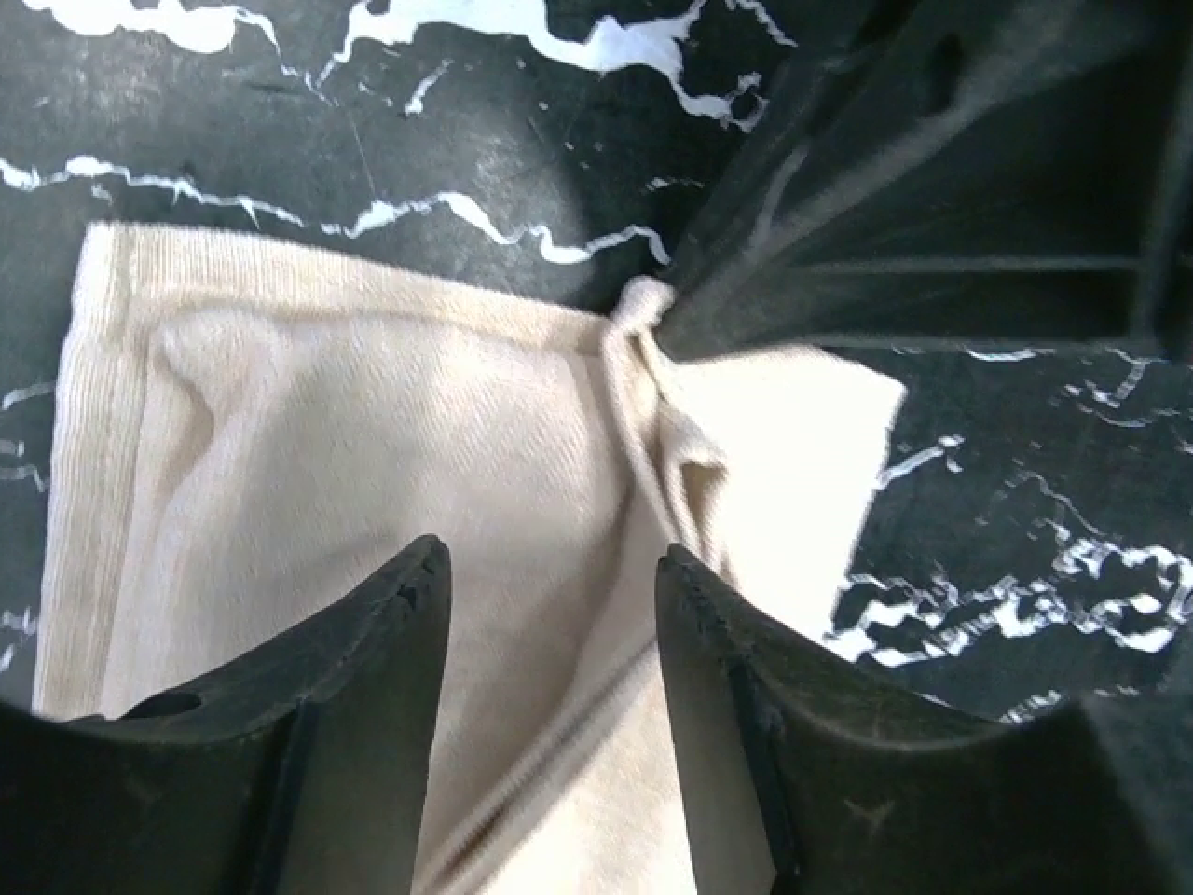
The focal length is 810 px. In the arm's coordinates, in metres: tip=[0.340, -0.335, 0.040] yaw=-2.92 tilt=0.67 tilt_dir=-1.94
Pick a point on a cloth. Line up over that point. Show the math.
Cloth: pixel (327, 405)
Going straight down, the gripper lands at: (520, 522)
Gap right in the picture: about -0.036 m
Gap up in the picture: about 0.028 m
Picture right, in the arm's axes = (cos(yaw), sin(yaw)) = (cos(-2.92), sin(-2.92)) = (-0.976, -0.220)
Picture up, in the arm's axes = (-sin(yaw), cos(yaw)) = (0.220, -0.976)
Move = gap right * picture right + gap up * picture up = -0.036 * (-0.976, -0.220) + 0.028 * (0.220, -0.976) = (0.041, -0.019) m
New position = tip + move = (0.340, -0.335) + (0.041, -0.019) = (0.381, -0.354) m
Length of the move = sqrt(0.041^2 + (-0.019)^2) = 0.045 m
Lined up already (within 0.02 m)? 0.045 >= 0.02, so no
